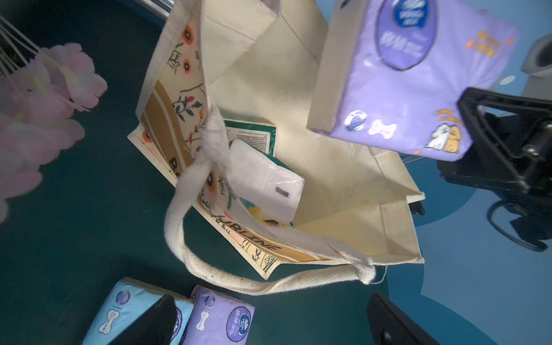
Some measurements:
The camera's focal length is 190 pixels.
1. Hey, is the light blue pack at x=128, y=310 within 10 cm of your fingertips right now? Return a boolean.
false
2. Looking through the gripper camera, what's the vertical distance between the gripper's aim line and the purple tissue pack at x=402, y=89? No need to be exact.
8 cm up
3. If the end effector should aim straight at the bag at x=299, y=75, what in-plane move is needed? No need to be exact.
3 cm to the right, then 9 cm up
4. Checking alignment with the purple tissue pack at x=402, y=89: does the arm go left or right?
right
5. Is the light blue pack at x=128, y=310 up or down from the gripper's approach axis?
down
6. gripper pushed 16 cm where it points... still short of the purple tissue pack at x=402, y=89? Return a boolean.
false
